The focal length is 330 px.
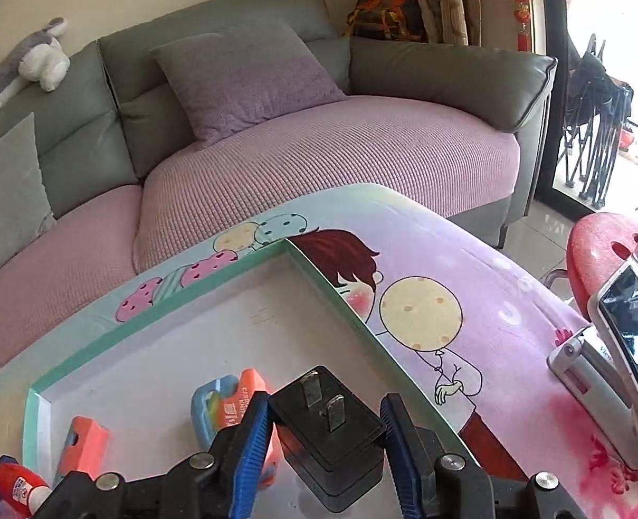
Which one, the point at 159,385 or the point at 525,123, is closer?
the point at 159,385

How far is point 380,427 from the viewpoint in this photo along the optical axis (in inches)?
3.59

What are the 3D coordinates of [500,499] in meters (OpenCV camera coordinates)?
(0.045, 0.057, 0.054)

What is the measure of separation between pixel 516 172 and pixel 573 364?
63.4 centimetres

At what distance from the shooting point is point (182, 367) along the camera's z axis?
0.224m

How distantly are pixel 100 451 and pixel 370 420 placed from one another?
0.205m

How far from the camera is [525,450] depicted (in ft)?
0.434

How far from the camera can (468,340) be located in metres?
0.195

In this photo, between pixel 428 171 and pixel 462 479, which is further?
pixel 428 171

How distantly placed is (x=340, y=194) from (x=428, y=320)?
0.222 meters

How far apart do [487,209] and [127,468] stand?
768 mm

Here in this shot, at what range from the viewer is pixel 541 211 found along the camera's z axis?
3.666 feet

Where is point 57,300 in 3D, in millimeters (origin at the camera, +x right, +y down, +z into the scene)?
(-398, 42, 375)

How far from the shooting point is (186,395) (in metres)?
0.204

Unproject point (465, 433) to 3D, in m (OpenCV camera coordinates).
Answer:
(0.083, 0.094, 0.150)

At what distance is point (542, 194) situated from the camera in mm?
1155

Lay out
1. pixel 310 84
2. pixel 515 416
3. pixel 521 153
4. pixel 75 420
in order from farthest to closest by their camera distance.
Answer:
1. pixel 310 84
2. pixel 521 153
3. pixel 75 420
4. pixel 515 416

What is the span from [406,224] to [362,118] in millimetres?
422

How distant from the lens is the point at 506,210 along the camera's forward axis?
0.720 metres

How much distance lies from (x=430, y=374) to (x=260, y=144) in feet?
1.791

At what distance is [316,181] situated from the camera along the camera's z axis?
1.538 feet

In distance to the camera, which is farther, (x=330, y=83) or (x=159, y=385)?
(x=330, y=83)

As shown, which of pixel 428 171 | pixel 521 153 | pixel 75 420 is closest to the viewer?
pixel 75 420
